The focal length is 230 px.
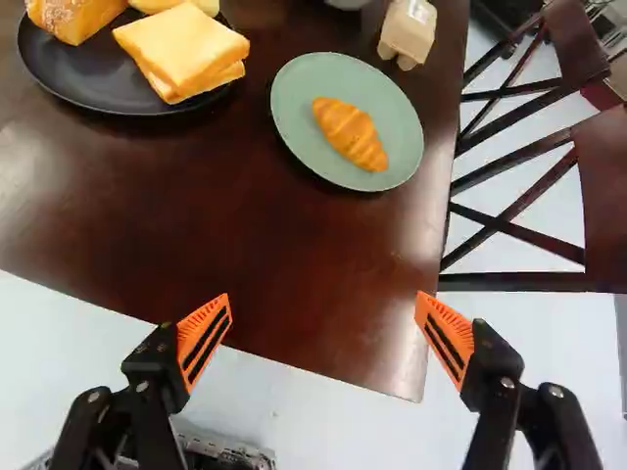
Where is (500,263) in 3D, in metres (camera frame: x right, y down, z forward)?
(1.101, 0.118, 1.442)

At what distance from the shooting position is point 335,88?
14.87 inches

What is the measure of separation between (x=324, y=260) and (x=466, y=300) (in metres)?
1.295

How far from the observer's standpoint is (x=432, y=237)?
0.364m

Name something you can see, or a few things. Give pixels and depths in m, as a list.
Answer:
- black plate [93,94]: 0.262 m
- green plate [292,103]: 0.341 m
- croissant [351,134]: 0.325 m
- dark table [284,255]: 0.286 m
- bench [265,225]: 0.289 m

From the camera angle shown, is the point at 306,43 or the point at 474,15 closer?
the point at 306,43

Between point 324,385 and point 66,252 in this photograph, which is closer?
point 66,252

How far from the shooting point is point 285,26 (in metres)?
0.395

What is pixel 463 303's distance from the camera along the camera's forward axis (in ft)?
4.176

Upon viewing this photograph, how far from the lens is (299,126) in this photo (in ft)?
1.106

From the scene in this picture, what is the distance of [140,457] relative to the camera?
79 millimetres

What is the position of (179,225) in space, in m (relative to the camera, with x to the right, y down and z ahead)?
(-0.159, -0.021, 0.260)

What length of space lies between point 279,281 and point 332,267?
0.228 ft

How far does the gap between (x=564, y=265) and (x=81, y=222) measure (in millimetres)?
2427

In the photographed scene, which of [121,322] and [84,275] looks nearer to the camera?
[84,275]

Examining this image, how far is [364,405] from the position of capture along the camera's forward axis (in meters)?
0.972

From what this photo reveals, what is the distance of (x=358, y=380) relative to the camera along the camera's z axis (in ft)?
0.893

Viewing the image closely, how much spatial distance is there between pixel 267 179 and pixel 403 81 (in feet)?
1.163
